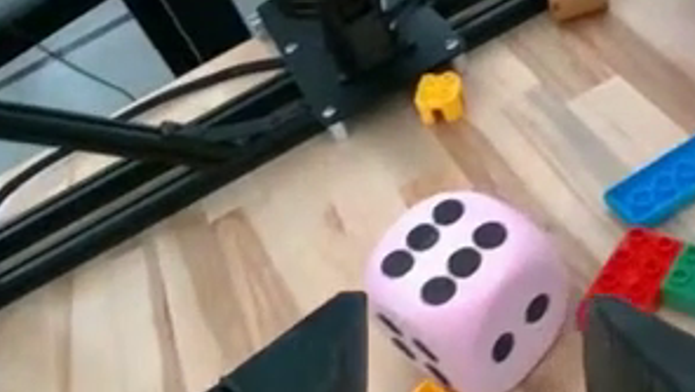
Check whether the pink die at 466,280 measures more than 20 cm from side to side. Write 1 for yes and 0 for no.
Answer: 0
Let me check the distance from the red block at 637,264 to the pink die at 466,280.
Answer: Close to 10.6 cm.
Depth reading at the pink die at 466,280?
Answer: Roughly 36.1 cm.
